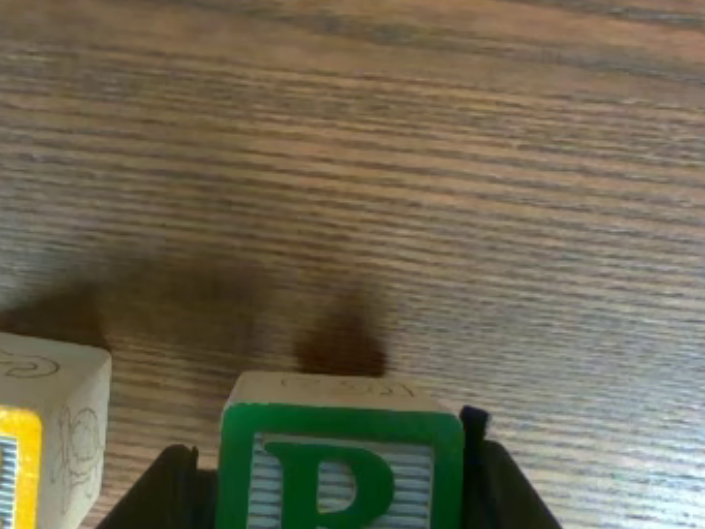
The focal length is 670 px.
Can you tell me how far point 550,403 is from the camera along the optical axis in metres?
0.12

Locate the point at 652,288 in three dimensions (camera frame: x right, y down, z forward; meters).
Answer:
(0.051, 0.004, 0.120)

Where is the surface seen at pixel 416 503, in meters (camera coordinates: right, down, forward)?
(0.007, 0.028, 0.081)

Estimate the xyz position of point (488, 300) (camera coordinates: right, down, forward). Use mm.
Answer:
(24, 6, 120)

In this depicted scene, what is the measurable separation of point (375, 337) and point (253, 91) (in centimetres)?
4.8

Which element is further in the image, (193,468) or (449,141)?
(449,141)

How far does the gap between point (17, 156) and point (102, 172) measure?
0.052 feet

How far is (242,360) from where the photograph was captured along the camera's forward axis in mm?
121

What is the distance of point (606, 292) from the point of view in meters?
0.12

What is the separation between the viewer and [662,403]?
124 millimetres

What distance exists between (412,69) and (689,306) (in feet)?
0.21

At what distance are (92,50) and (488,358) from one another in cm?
8.8

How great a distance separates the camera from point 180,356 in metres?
0.12

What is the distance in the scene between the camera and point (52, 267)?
0.386 feet

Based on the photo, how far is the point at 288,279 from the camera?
0.390ft

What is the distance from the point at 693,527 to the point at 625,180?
0.06 meters

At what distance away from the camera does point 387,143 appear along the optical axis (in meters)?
0.12

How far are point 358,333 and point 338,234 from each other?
0.71 inches

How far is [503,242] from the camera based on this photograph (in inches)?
4.67

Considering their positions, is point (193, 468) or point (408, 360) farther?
point (408, 360)

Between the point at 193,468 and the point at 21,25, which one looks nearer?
the point at 193,468
